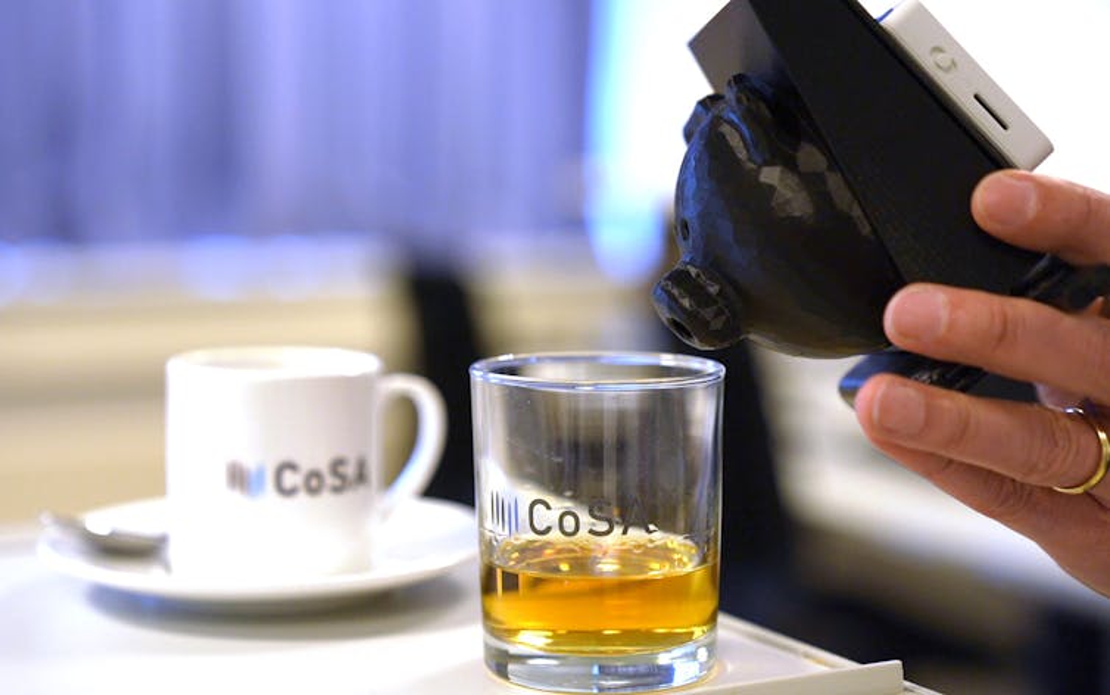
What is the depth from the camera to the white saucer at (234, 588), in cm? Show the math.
Opposite edges: (35, 550), (477, 550)
Physical size parallel to the image plane ≈ 23.4 cm
Apparent size = 477 - 35 = 442 px
Focal length ≈ 1500 px
Distance from the camera = focal length × physical size / apparent size = 1500 × 23.4 / 442 = 79.4 cm
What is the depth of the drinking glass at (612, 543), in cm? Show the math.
Opposite edges: (599, 351), (599, 693)
Physical size parallel to the image plane ≈ 13.8 cm
Apparent size = 693 - 351 = 342 px
Distance from the camera = focal length × physical size / apparent size = 1500 × 13.8 / 342 = 60.5 cm
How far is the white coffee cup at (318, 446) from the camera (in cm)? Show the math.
Opposite edges: (164, 457), (442, 455)
Physical size parallel to the image plane ≈ 14.4 cm
Apparent size = √((442 - 164)² + (457 - 455)²) = 278 px
Distance from the camera = focal length × physical size / apparent size = 1500 × 14.4 / 278 = 77.7 cm
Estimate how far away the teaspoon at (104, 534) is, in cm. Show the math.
Opposite edges: (39, 519), (167, 540)
Physical size parallel to the image plane ≈ 7.4 cm
Apparent size = √((167 - 39)² + (540 - 519)²) = 130 px
Distance from the camera = focal length × physical size / apparent size = 1500 × 7.4 / 130 = 85.4 cm
